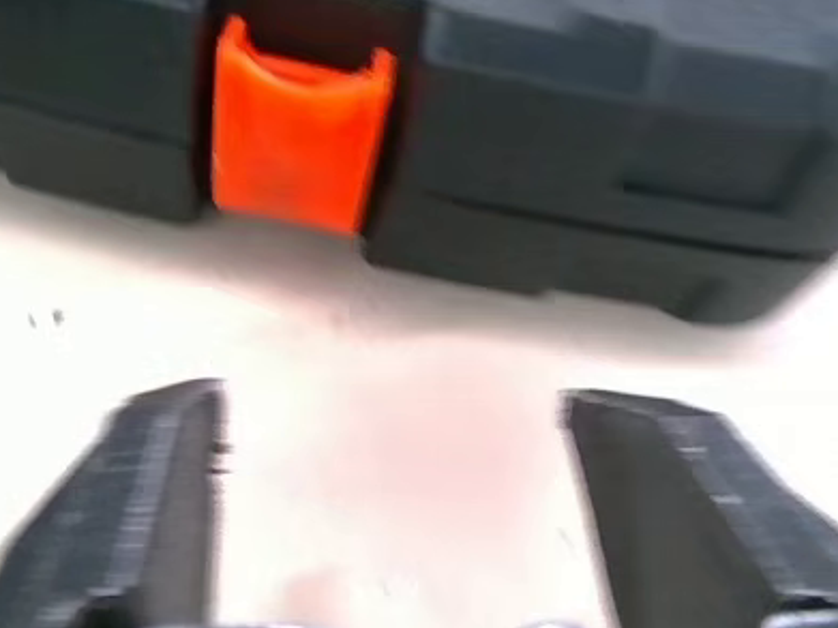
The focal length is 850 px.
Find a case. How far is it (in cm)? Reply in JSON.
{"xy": [562, 5], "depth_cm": 13.6}
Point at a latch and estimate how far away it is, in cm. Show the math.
Position in the image: (296, 121)
Opposite edges: (213, 109), (380, 147)
Span in the image = √((380 − 213)² + (147 − 109)²) = 171 px
Real span ≈ 2.8 cm
Distance from the camera = focal length × real span / span in the image = 850 × 2.8 / 171 = 13.9 cm
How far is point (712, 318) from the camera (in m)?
0.17
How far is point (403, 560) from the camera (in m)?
0.15
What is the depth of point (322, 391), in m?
0.16
